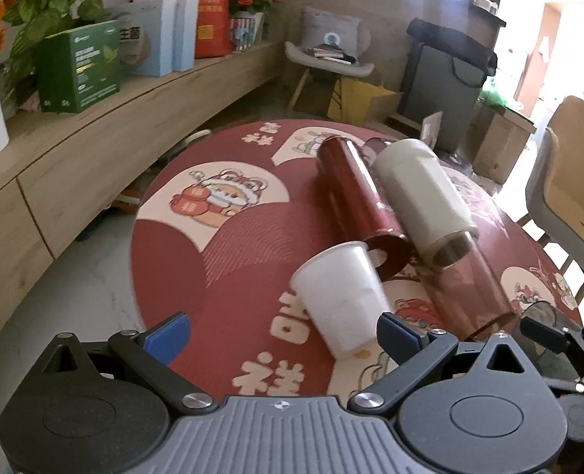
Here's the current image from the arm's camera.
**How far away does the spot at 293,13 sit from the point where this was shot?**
144 cm.

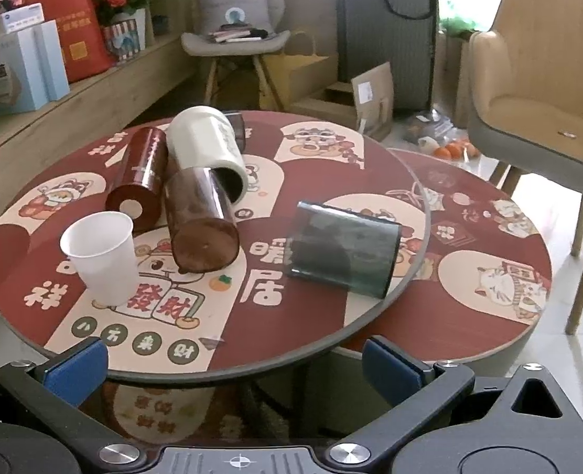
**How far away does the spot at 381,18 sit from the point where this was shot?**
153 cm.

